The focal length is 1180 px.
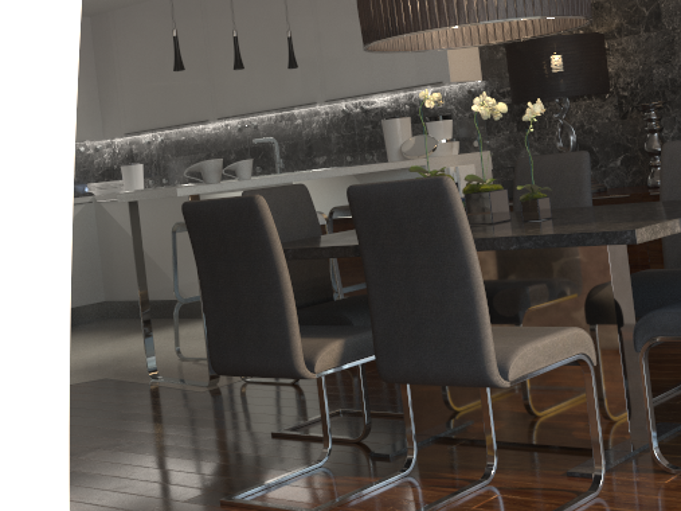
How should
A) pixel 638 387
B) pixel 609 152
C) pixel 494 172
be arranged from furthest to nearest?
pixel 494 172, pixel 609 152, pixel 638 387

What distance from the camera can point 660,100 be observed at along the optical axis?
22.7 feet

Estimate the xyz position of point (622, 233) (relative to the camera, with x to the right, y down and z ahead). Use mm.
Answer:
(764, -60, 3184)

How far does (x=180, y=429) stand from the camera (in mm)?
5062

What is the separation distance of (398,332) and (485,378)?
0.29 m

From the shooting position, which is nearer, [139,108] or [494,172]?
[494,172]

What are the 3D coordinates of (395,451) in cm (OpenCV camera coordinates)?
(19, 67, 418)

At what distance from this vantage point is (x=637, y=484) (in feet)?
11.4

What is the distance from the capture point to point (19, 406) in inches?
15.2

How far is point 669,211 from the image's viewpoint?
144 inches

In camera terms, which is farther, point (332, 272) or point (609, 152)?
point (609, 152)

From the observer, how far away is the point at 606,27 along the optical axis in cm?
708

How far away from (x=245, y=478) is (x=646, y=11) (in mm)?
4131

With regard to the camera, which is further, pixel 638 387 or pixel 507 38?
pixel 507 38

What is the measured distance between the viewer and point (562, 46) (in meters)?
6.68

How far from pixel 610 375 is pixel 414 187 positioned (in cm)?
113

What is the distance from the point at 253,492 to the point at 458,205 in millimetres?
1386

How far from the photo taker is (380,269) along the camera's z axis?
3.25 m

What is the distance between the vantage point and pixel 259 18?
8.56 meters

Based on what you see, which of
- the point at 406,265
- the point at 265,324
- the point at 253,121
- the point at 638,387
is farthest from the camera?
the point at 253,121

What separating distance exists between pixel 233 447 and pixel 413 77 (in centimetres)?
372

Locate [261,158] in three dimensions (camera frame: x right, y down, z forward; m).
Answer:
(-0.62, -0.76, 9.21)

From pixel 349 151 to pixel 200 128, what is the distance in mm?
1626
